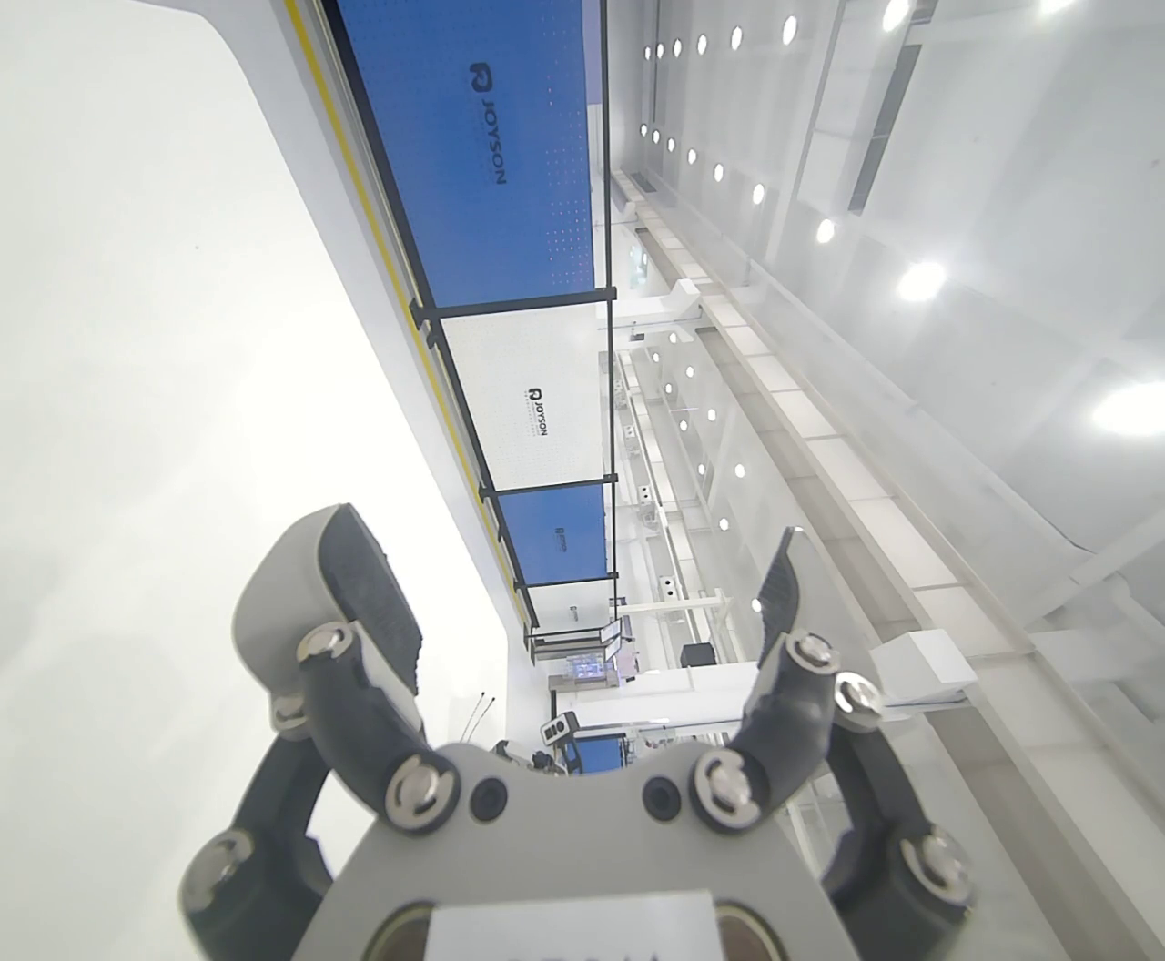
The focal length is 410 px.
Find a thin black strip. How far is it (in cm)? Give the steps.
Pixel: (596, 295)
Edge pixels: (426, 315), (616, 292)
Size in the image = sqrt((616 - 426)^2 + (315 - 292)^2) = 191 px
Real size: about 92.1 cm
Depth = focal length * real size / size in the image = 410 * 92.1 / 191 = 197.7 cm
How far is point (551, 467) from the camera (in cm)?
263.4
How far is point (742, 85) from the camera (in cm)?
490.7
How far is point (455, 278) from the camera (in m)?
2.018
